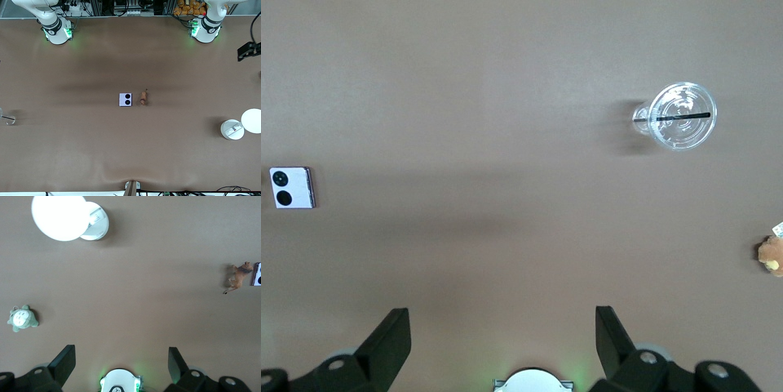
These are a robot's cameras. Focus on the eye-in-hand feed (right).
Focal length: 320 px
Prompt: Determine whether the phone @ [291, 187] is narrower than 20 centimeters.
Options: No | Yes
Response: Yes

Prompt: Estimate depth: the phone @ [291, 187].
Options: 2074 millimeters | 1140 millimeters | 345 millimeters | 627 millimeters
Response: 627 millimeters

